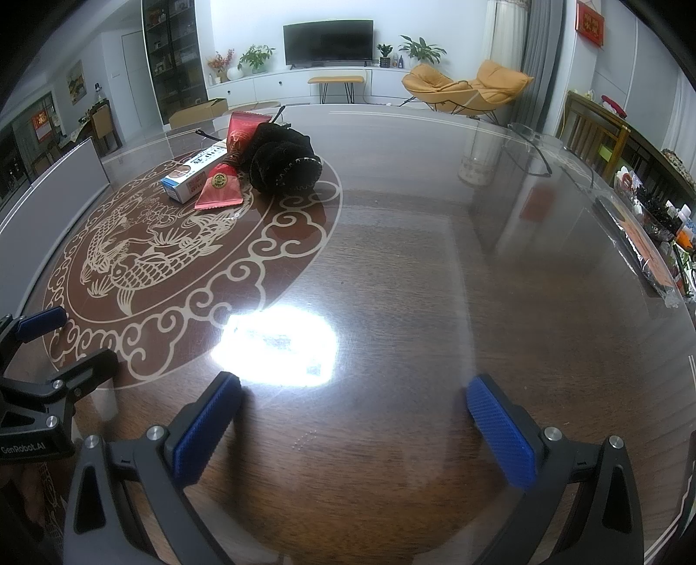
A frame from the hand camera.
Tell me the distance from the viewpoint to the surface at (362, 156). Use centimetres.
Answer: 24.4 cm.
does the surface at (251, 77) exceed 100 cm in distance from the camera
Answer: Yes
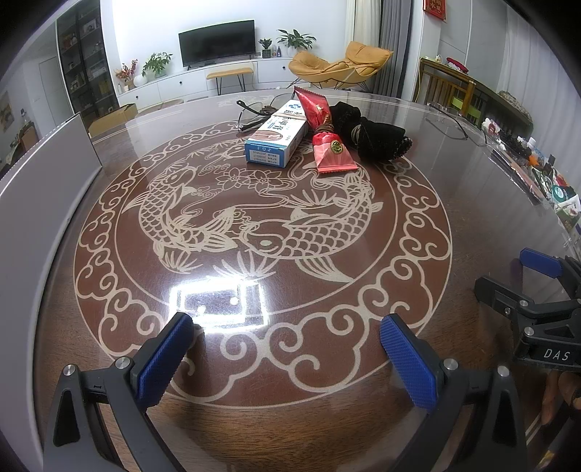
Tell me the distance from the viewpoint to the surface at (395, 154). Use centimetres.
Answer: 18.5 cm.
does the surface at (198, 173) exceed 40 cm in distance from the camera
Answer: No
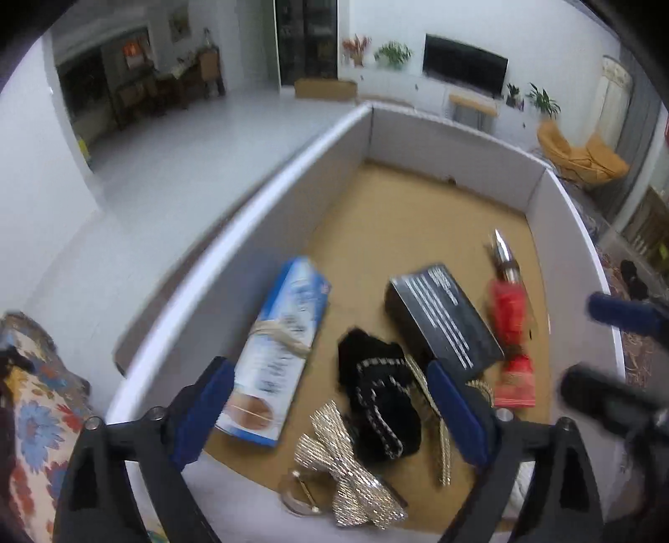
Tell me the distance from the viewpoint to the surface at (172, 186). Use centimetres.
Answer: 146.6 cm.
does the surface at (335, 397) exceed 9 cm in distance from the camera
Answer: Yes
